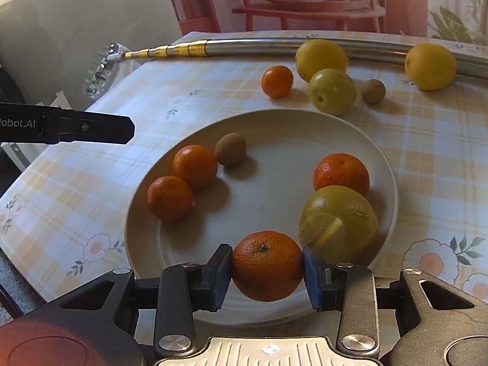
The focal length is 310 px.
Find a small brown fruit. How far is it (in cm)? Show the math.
Pixel: (231, 147)
Edges: (225, 135), (237, 164)
Size in pixels = √((237 - 225)² + (164 - 135)²) = 31 px
Actual size ≈ 2.7 cm
Depth = focal length × actual size / size in pixels = 310 × 2.7 / 31 = 27.0 cm
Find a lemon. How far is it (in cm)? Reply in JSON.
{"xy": [431, 66], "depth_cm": 28.4}
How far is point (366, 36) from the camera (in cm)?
46.5
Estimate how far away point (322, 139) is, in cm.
26.7
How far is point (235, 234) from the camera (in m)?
0.22
